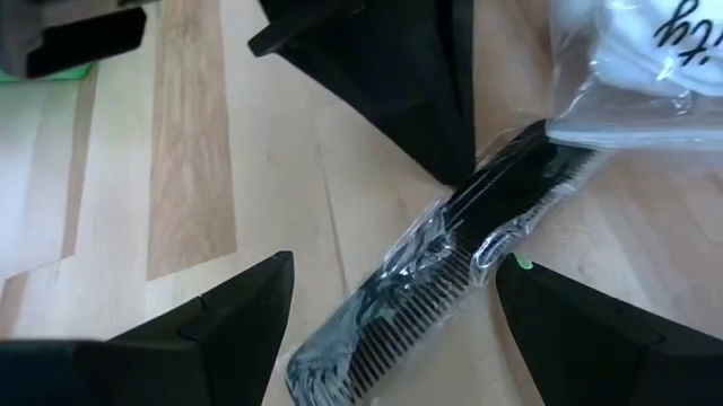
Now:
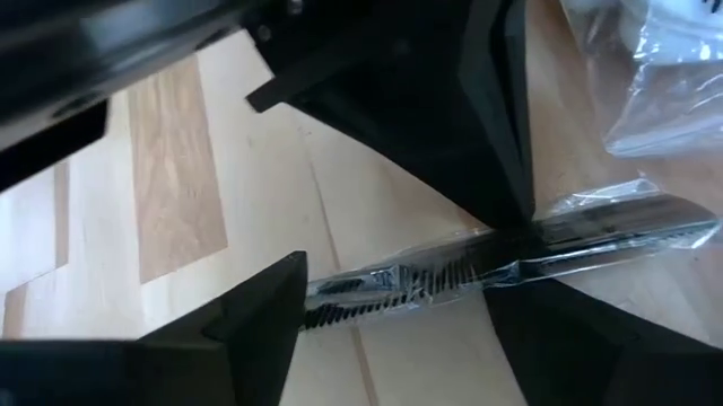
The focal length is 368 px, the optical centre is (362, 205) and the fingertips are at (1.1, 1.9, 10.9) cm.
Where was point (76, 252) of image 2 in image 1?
[83, 245]
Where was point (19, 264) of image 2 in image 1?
[22, 251]
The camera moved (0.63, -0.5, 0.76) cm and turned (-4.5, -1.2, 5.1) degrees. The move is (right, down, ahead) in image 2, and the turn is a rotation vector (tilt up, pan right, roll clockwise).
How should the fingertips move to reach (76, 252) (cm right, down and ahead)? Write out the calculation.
In image 1: (83, 245)
Lens distortion: small
Without the rotation = (83, 245) rotated by (4.5, 1.2, -5.1) degrees = (100, 239)
Disparity in x = 100 - 76 = 24 px
Pixels from centre = 100 - 362 = -262 px
Depth = (focal length · move right - pixels from centre · move ahead) / disparity = (368 · 0.63 - (-262) · 0.76) / 24 = (231.84 - (-199.12)) / 24 = 430.96 / 24 = 18.0 cm
Right of the camera ≈ -14.2 cm
Down from the camera ≈ 2.3 cm
Offset = (right, down, depth) - fingertips = (-14.2, 2.3, 18.0) - (1.1, 1.9, 10.9) = (-15.3, 0.4, 7.1) cm
Is that point where the fingertips would close? no
